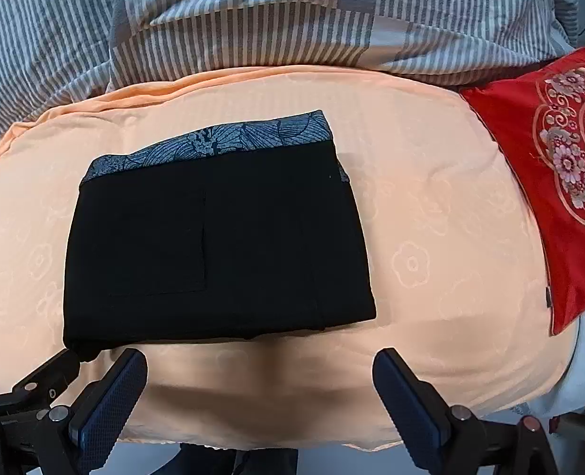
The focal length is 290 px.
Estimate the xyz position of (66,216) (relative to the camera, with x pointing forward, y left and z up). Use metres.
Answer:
(0.310, 0.305, 0.038)

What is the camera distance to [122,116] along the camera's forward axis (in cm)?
37.2

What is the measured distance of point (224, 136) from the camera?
0.261m

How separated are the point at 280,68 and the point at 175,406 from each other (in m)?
0.478

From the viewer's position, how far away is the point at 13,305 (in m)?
0.252

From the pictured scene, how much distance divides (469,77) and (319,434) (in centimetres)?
58.9

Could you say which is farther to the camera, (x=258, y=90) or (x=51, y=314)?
(x=258, y=90)

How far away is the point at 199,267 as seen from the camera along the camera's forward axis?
0.225m

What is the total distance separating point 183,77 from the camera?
15.47 inches

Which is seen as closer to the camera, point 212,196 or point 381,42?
point 212,196

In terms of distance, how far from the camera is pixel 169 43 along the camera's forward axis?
33.5 centimetres

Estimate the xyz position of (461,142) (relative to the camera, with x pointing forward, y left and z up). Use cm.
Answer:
(37.7, -26.1, 15.1)

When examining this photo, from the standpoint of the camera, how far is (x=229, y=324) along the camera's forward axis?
0.707ft

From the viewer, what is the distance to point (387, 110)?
0.386 m

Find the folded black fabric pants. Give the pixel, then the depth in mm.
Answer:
(218, 242), 232 mm

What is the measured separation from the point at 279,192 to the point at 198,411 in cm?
22.1

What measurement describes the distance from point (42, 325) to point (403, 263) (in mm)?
438
